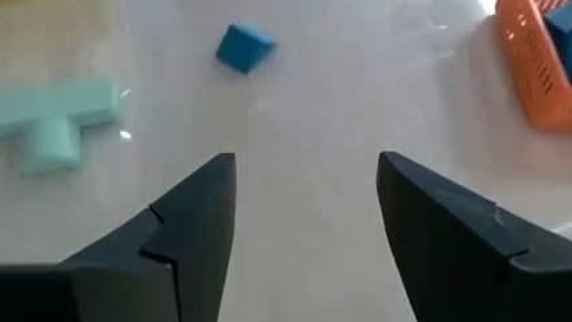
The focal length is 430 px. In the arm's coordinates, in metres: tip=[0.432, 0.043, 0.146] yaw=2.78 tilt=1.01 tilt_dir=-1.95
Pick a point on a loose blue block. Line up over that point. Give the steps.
Loose blue block: at (246, 45)
Going straight down, the gripper lands at: (288, 308)
Error right in the picture ~ -0.030 m
Error up in the picture ~ 0.173 m
Picture right, in the arm's axes = (cos(yaw), sin(yaw)) = (cos(2.78), sin(2.78)) = (-0.935, 0.354)
Picture up, in the arm's axes = (-sin(yaw), cos(yaw)) = (-0.354, -0.935)
Move = error right * picture right + error up * picture up = -0.030 * (-0.935, 0.354) + 0.173 * (-0.354, -0.935) = (-0.033, -0.172) m
New position = tip + move = (0.432, 0.043) + (-0.033, -0.172) = (0.399, -0.129) m
Distance to move = sqrt((-0.033)**2 + (-0.172)**2) = 0.175 m
Already lined up (within 0.02 m)? 0.175 >= 0.02, so no
